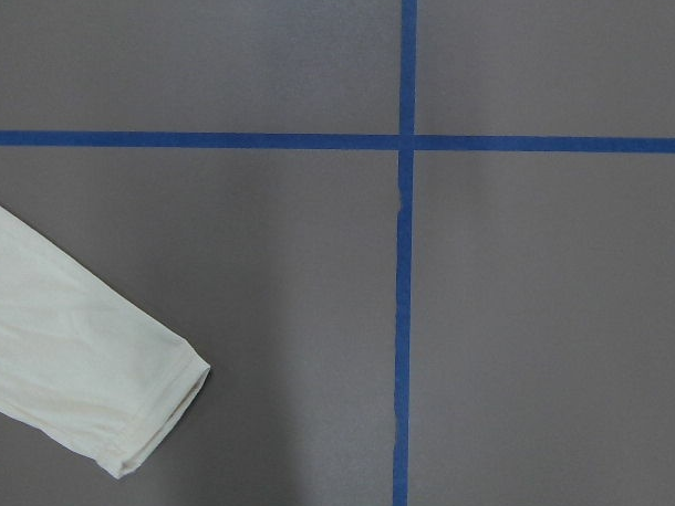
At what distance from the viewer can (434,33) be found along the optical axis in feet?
1.091

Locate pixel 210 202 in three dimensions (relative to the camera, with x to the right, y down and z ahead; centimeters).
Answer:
(-8.4, -3.3, 33.8)

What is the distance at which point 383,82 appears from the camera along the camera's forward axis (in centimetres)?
33.4

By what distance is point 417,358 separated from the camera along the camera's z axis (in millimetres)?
342

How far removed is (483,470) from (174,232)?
0.261 metres

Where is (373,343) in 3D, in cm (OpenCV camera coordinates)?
(2.4, 6.0, 34.1)

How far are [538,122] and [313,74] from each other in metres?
0.150

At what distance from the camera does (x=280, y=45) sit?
33.3 cm

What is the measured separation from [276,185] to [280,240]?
1.44 inches

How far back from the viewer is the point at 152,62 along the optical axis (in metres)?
0.334

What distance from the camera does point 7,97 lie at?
13.21 inches

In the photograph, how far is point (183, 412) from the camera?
0.342 m

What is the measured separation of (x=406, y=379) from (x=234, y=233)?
151 millimetres

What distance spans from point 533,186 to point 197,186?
0.727 feet

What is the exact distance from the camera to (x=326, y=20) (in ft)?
1.091

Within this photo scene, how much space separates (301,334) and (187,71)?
18.8 cm

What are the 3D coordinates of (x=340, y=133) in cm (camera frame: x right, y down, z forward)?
(0.2, -7.9, 33.6)

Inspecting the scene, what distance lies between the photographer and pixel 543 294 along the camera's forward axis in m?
0.340
